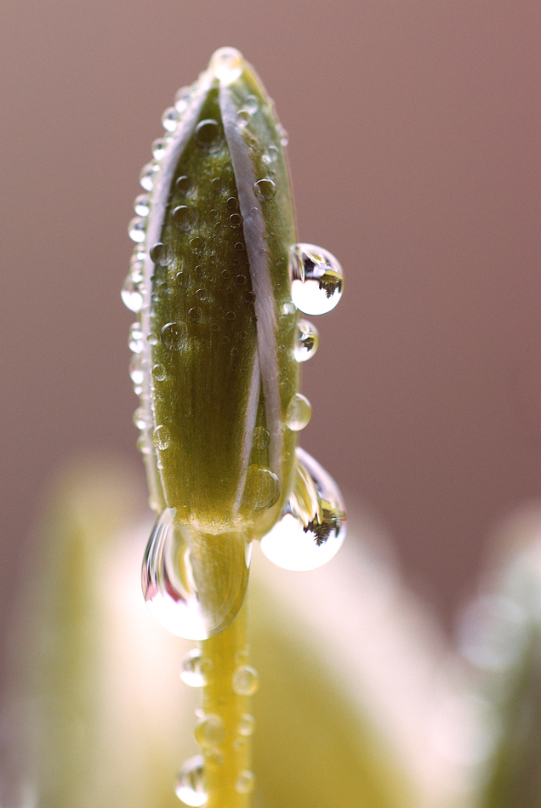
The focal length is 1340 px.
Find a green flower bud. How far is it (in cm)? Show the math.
Position in the image: (224, 350)
Opposite edges: (224, 48), (224, 627)
Size in pixels = 627 - 48 = 579 px
Real size ≈ 1.8 cm
Depth = focal length · real size / size in pixels = 1340 · 1.8 / 579 = 4.2 cm
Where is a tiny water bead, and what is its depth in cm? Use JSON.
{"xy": [308, 520], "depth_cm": 4.6}
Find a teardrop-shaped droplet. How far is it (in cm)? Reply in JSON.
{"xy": [193, 577], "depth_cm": 4.5}
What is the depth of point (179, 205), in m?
0.041
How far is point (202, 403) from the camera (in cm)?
4.1
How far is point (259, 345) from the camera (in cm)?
4.1
